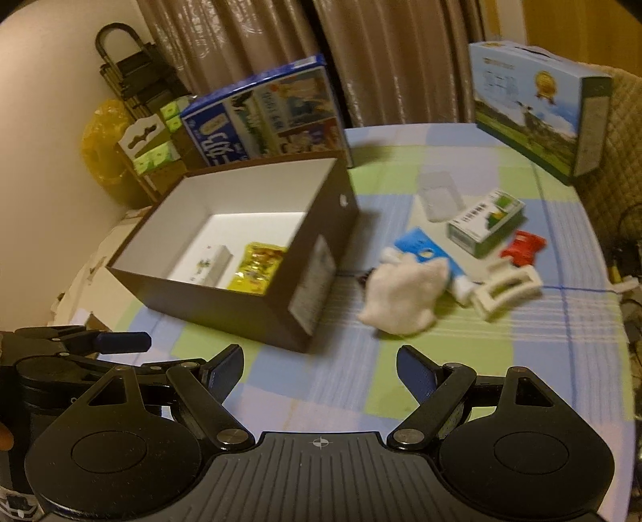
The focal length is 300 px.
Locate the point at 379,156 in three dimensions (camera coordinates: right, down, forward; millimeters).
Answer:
(121, -244, 565)

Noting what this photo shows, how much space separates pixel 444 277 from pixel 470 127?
0.47 m

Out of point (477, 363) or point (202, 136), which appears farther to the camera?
point (202, 136)

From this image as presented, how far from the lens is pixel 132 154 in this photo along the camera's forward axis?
1.24 meters

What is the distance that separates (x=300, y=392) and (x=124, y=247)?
37.6cm

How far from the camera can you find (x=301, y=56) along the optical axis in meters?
1.25

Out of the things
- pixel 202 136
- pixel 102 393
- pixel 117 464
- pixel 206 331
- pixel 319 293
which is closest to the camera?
pixel 117 464

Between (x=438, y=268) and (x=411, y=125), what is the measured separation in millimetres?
488

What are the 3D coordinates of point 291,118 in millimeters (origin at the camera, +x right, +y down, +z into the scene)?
(-50, -279, 475)

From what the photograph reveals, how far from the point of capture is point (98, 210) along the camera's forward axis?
1.40 meters

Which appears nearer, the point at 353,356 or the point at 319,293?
the point at 353,356

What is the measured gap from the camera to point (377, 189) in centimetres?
49.8

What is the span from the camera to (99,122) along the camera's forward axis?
3.698ft

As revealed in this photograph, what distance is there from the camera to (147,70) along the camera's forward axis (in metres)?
1.36

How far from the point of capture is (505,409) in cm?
6.0

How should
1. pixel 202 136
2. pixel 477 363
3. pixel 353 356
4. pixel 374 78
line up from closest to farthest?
pixel 477 363 < pixel 353 356 < pixel 202 136 < pixel 374 78

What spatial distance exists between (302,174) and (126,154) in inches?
52.27

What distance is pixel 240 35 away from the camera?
1239 millimetres

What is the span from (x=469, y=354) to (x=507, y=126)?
46.4 centimetres

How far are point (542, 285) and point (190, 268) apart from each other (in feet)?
1.81

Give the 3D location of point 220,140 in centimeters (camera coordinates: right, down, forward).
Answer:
(-18.6, -25.7, 50.0)

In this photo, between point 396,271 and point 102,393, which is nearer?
point 102,393

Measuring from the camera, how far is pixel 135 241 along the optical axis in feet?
1.48
